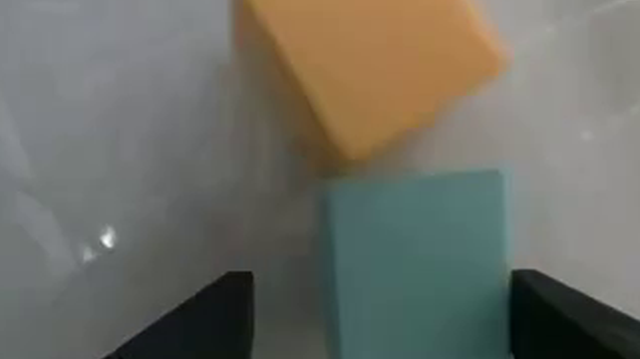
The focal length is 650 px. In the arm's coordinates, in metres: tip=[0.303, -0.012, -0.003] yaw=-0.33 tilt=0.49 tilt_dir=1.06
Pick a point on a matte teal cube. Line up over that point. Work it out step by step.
Matte teal cube: at (413, 280)
Going straight down, the gripper lands at: (397, 304)
Offset right in the image ~ 0.001 m
Offset up in the image ~ 0.004 m
Image right, in the arm's axes = (cos(yaw), sin(yaw)) = (cos(-0.33), sin(-0.33)) = (0.946, -0.324)
Image up, in the arm's axes = (-sin(yaw), cos(yaw)) = (0.324, 0.946)
Move = offset right * image right + offset up * image up = 0.001 * (0.946, -0.324) + 0.004 * (0.324, 0.946) = (0.002, 0.003) m
Goal = tip + move = (0.303, -0.012) + (0.002, 0.003) = (0.305, -0.009) m
Distance to move = sqrt(0.002**2 + 0.003**2) = 0.004 m
Lined up already (within 0.02 m)? 0.004 < 0.02, so yes
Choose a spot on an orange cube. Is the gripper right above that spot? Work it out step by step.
Orange cube: at (369, 28)
Going straight down, the gripper lands at: (397, 304)
Offset right in the image ~ -0.010 m
Offset up in the image ~ 0.036 m
Image right, in the arm's axes = (cos(yaw), sin(yaw)) = (cos(-0.33), sin(-0.33)) = (0.946, -0.324)
Image up, in the arm's axes = (-sin(yaw), cos(yaw)) = (0.324, 0.946)
Move = offset right * image right + offset up * image up = -0.010 * (0.946, -0.324) + 0.036 * (0.324, 0.946) = (0.002, 0.037) m
Goal = tip + move = (0.303, -0.012) + (0.002, 0.037) = (0.305, 0.025) m
Distance to move = sqrt(0.002**2 + 0.037**2) = 0.037 m
Lined up (within 0.02 m)? 0.037 >= 0.02, so no
